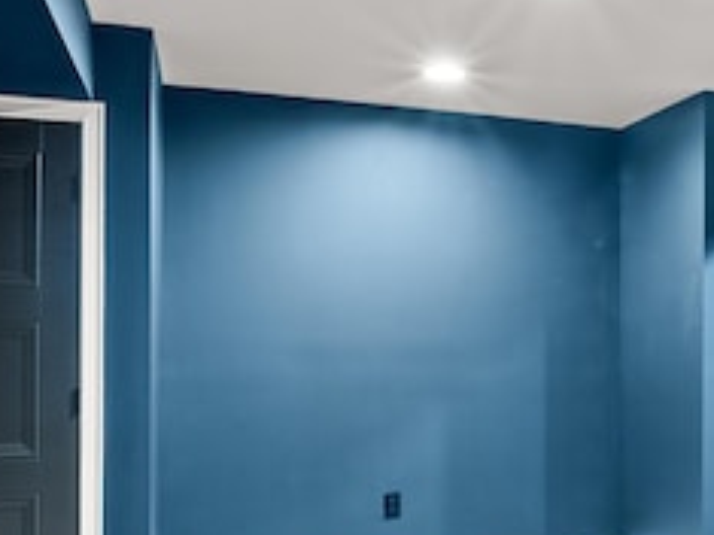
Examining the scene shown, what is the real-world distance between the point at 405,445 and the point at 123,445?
1469 mm

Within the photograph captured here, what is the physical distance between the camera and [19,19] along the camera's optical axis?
8.84ft

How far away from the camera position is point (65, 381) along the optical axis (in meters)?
3.51

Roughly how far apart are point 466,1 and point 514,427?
7.55 ft

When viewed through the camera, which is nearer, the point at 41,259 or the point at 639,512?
the point at 41,259

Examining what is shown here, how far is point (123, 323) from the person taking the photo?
3543mm

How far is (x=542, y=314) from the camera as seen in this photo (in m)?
4.65

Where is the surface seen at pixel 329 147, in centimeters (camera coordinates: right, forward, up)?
(-9, 453, 57)

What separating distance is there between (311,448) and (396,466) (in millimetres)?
427

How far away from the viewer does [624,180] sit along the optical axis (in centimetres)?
475

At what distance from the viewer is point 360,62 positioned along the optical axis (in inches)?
153

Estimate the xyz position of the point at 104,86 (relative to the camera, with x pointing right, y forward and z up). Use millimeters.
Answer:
(-868, 3576, 638)

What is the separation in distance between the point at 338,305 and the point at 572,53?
1.66m

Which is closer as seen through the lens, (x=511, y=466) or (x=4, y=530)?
(x=4, y=530)

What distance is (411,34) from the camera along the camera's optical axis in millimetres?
3491

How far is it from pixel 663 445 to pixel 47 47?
3.08 metres

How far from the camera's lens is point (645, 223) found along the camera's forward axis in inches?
176

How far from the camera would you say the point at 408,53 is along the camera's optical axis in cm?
372

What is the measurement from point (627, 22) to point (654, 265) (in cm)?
153

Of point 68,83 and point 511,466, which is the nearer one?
point 68,83

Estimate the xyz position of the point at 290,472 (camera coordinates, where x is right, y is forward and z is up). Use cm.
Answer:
(-29, 436, -99)
